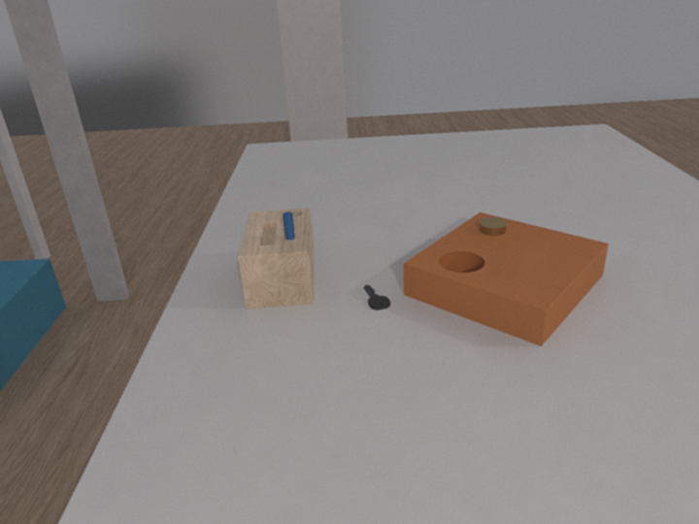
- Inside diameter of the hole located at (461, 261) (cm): 4.1 cm
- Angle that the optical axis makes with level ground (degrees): 28 deg
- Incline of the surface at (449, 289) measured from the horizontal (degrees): 90 deg
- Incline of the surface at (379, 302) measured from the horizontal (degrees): 2 deg
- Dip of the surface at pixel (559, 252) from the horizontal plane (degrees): 0 deg
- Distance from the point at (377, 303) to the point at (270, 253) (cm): 10.7 cm
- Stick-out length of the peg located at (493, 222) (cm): 0.8 cm
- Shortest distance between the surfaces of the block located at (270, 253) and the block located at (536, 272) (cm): 8.5 cm
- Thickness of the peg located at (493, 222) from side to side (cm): 2.6 cm
